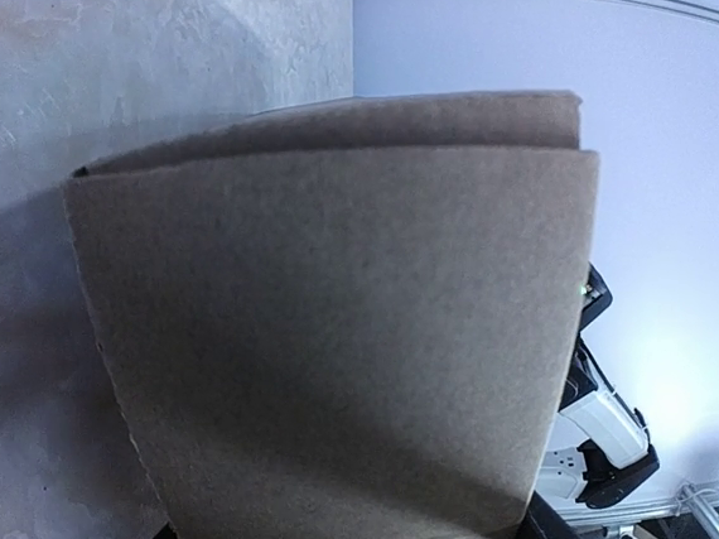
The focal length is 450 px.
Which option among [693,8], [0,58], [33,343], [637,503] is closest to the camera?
[0,58]

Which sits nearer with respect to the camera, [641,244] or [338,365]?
[338,365]

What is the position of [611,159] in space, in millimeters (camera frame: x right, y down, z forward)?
(431, -190, 666)

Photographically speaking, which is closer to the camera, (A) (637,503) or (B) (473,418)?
(B) (473,418)

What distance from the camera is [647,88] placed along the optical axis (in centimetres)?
63.7

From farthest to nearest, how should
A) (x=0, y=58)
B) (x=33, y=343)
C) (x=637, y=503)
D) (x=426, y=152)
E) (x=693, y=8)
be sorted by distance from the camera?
(x=637, y=503) → (x=693, y=8) → (x=33, y=343) → (x=0, y=58) → (x=426, y=152)

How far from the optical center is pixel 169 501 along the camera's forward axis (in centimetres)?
6.1

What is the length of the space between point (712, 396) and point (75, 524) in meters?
1.000

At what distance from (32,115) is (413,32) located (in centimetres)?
72.3

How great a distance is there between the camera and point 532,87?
0.675 meters

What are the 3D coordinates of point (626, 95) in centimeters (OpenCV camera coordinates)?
(46.8, -30.9, 64.7)

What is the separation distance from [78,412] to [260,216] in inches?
4.89

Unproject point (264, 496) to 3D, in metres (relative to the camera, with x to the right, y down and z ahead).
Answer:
(-0.015, 0.035, 0.062)

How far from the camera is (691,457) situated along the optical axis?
2.295ft

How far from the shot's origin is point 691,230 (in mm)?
652

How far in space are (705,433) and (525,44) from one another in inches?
33.31

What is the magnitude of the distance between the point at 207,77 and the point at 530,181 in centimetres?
21.0

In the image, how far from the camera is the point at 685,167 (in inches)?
25.23

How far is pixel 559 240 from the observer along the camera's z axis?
52 millimetres

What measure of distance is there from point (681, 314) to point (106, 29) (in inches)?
35.13

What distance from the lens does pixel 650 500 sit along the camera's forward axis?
2.382ft

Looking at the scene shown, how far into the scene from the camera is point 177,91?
0.183 meters

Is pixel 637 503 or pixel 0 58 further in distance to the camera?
pixel 637 503
